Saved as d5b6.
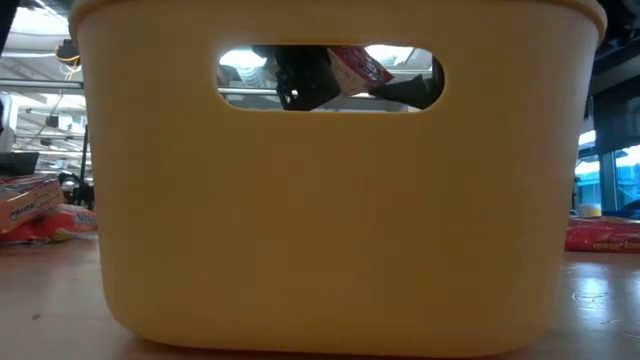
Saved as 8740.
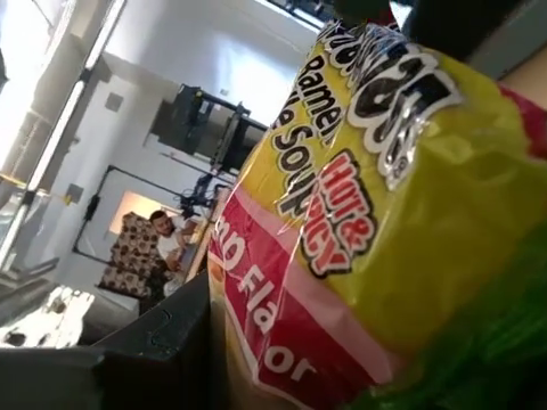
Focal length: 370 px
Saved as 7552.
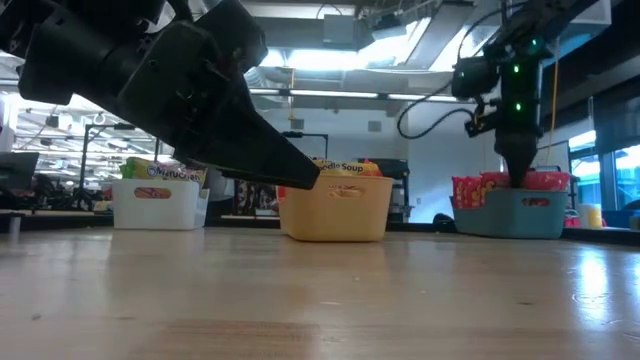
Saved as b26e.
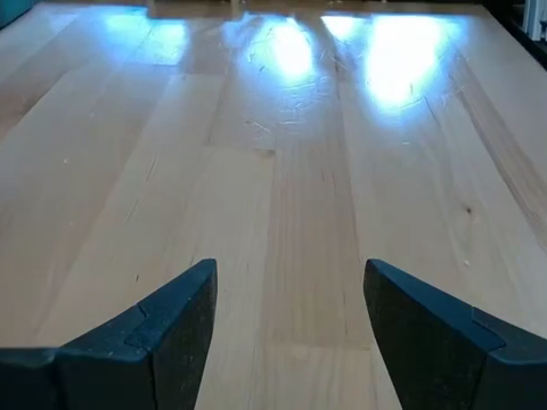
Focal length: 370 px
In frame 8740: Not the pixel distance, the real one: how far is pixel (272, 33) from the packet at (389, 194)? approx. 15.9 feet
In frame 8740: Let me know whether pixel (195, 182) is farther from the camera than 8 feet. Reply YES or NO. YES
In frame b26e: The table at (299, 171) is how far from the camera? approx. 0.8 feet
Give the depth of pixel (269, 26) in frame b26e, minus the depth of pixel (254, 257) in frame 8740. 1.0 feet
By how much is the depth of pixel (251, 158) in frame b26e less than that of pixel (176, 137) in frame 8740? 11.5 feet
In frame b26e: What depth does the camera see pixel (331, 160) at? approx. 0.8 feet
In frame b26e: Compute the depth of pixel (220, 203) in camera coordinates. approx. 0.7 feet
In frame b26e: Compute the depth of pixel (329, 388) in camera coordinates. approx. 0.5 feet
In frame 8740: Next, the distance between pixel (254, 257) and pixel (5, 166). approx. 13.8 feet
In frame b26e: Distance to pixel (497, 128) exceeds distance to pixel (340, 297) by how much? approx. 0.3 feet
